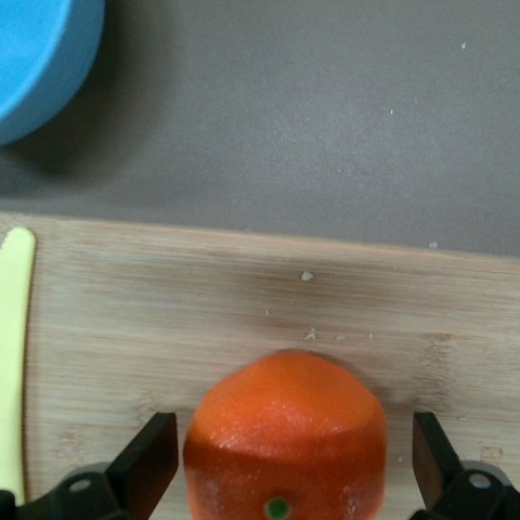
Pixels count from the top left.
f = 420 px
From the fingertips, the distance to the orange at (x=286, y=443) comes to 0.035 m.
